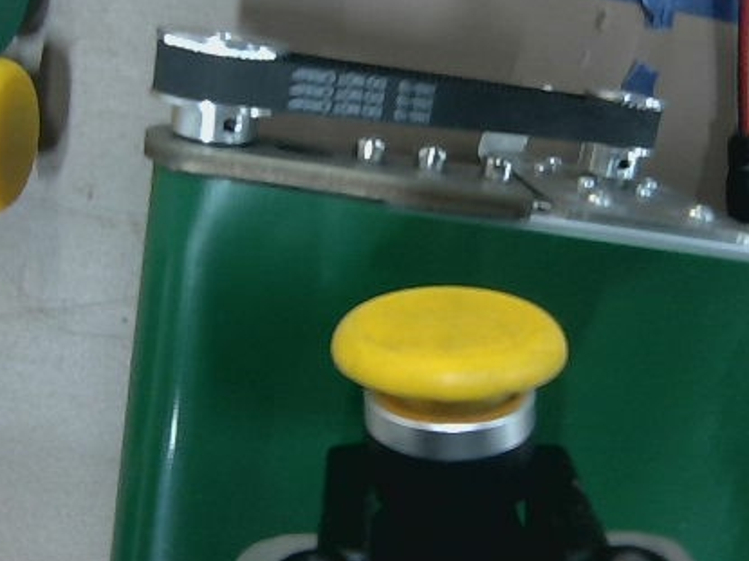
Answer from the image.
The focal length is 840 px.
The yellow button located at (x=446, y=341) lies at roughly 13.9 centimeters from the camera.
